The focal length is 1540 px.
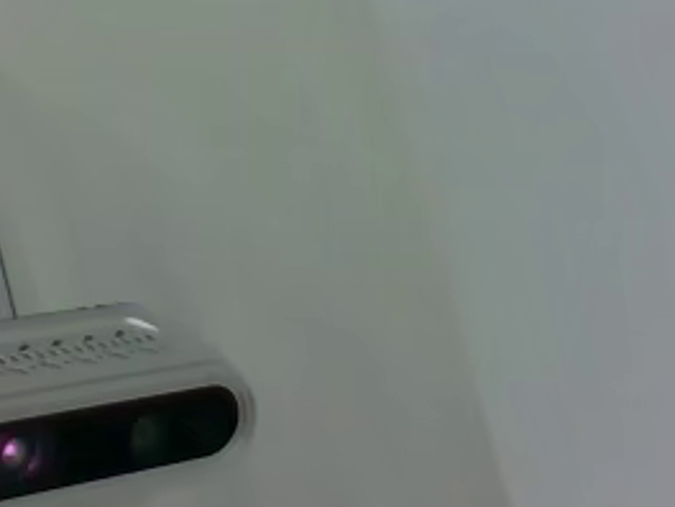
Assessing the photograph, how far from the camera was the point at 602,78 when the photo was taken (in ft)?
1.94

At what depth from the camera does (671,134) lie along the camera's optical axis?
56.3cm

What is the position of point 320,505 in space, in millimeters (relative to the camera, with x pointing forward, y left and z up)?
(852, 9, -137)

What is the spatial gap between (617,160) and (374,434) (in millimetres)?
251

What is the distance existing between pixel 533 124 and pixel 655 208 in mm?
76

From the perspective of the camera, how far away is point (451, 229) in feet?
2.29

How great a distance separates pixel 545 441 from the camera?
2.175 feet

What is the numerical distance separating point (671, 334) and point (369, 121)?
21.7 cm

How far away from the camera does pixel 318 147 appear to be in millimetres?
793

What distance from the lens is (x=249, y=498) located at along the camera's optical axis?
930 millimetres

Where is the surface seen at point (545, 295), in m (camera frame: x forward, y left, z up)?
(0.646, -0.086, -0.017)

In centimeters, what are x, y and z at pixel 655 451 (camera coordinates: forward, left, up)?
(60.2, -12.2, -7.6)

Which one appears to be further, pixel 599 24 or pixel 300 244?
pixel 300 244

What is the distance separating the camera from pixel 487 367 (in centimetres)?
69.3

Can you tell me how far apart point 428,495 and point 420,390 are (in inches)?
2.05

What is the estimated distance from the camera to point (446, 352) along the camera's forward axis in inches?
28.36

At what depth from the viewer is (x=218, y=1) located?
86.6 centimetres

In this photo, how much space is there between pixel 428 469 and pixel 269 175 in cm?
19.1

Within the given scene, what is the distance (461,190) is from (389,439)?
154 mm
